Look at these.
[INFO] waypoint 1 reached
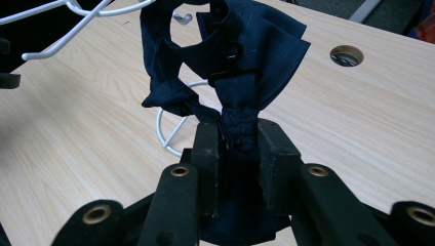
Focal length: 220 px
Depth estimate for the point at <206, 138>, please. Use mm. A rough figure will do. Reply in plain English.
That's 86 mm.
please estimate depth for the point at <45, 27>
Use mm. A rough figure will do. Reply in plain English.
The camera is 579 mm from the point at <45, 27>.
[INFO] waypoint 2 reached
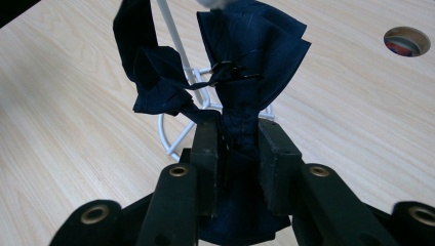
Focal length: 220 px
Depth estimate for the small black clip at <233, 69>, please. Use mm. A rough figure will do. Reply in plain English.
93 mm or so.
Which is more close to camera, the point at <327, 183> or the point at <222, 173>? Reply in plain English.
Pretty sure it's the point at <327, 183>.
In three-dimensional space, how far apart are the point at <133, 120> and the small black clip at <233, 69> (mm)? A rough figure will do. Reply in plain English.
That's roughly 222 mm.
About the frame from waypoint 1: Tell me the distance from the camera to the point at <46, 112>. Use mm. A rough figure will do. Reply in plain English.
I'd estimate 407 mm.
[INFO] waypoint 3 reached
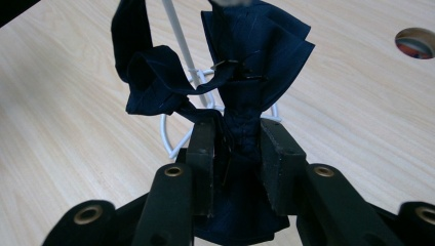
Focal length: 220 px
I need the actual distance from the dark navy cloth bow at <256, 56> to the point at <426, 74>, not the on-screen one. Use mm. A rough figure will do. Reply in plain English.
My estimate is 265 mm.
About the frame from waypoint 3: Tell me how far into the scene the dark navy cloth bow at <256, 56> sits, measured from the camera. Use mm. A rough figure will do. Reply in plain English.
Maybe 93 mm.
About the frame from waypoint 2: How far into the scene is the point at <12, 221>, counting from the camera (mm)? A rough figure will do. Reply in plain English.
252 mm.
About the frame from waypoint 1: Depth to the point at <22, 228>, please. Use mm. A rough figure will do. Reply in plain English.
Depth: 298 mm.
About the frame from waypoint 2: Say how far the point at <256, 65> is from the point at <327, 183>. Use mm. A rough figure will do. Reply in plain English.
~53 mm
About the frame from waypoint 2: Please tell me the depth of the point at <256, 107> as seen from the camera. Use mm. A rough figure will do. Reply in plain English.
96 mm or so.
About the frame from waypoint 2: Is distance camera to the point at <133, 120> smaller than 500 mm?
Yes
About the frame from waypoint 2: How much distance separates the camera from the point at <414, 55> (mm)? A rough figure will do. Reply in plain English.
270 mm, roughly.
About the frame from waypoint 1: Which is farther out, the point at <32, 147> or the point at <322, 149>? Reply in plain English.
That's the point at <32, 147>.
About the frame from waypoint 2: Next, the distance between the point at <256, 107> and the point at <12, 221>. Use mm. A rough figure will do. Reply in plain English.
I get 316 mm.
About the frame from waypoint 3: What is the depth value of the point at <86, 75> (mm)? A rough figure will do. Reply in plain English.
Depth: 322 mm.
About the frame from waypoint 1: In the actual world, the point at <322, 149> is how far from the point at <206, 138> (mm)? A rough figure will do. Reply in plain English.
The distance is about 246 mm.
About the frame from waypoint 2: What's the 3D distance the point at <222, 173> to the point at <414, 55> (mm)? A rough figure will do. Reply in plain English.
~316 mm
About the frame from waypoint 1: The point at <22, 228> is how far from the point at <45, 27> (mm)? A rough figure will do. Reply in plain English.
Close to 519 mm.
